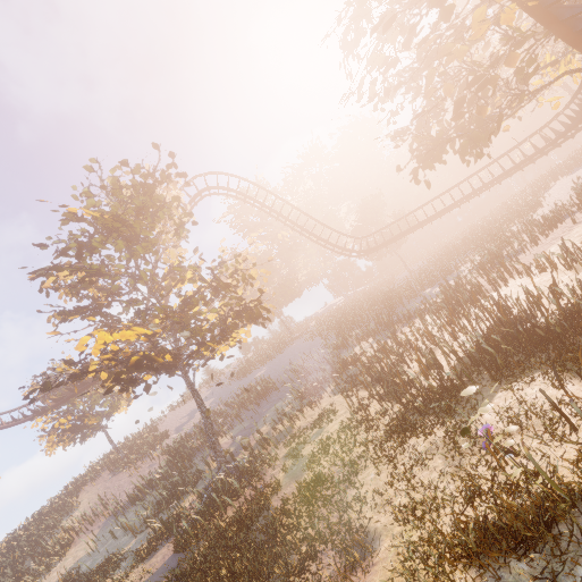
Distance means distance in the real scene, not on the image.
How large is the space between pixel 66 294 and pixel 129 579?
12763 mm

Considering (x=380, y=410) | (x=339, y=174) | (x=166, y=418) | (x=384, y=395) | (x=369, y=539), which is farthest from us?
(x=339, y=174)

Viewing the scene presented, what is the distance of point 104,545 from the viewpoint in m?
21.1

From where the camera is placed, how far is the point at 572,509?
4.98 metres

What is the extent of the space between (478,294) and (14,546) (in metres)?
41.9

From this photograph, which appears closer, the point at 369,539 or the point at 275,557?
the point at 369,539

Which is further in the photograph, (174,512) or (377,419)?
(174,512)

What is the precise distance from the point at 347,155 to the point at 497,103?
55301 mm

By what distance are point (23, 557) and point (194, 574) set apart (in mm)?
25702

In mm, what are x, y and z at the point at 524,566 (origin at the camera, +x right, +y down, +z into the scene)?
(3405, 4019, 4888)

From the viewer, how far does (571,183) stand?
107 feet

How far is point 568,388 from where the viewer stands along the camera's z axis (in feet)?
28.2

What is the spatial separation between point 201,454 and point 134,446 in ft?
56.3

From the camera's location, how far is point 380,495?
921cm

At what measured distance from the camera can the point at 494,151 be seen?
76.0 m

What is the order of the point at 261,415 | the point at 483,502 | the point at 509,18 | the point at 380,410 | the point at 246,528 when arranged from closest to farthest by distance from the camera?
the point at 483,502
the point at 509,18
the point at 246,528
the point at 380,410
the point at 261,415

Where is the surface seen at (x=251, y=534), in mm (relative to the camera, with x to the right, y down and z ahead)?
(-1287, 8080, 11684)

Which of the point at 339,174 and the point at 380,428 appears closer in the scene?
the point at 380,428

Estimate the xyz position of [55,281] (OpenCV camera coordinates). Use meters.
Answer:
(-11.29, -0.37, 18.24)

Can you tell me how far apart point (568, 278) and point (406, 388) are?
7.93 meters

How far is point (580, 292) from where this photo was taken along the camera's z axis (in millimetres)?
12319

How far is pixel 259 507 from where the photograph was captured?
1306 centimetres

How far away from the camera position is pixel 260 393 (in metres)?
29.8
